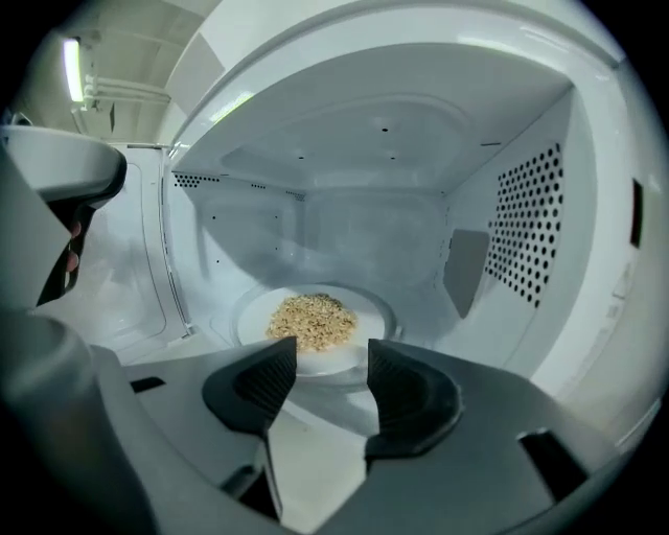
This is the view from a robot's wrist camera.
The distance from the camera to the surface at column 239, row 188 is 0.199 m.
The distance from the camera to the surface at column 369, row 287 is 0.293 m.
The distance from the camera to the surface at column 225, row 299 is 0.221 m.
